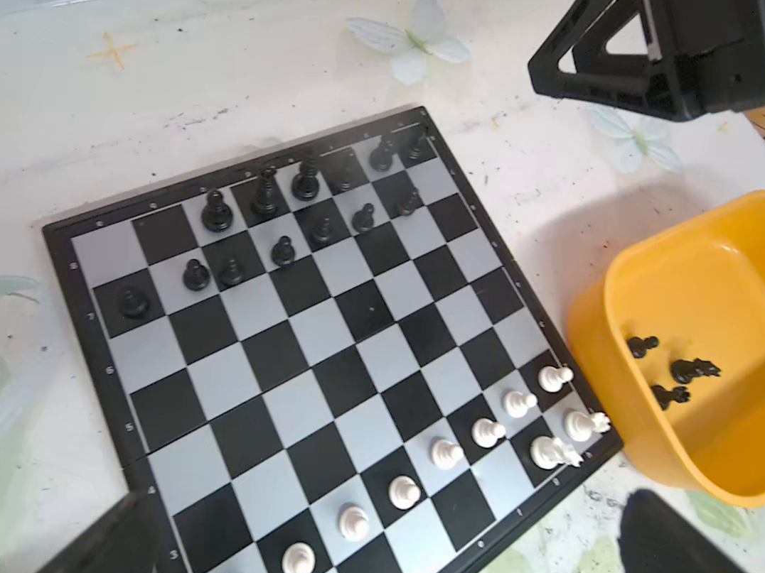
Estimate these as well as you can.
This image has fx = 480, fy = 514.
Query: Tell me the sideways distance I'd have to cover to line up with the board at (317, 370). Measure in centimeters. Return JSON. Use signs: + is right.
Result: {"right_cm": -4.4}
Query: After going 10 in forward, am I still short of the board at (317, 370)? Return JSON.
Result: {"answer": false}
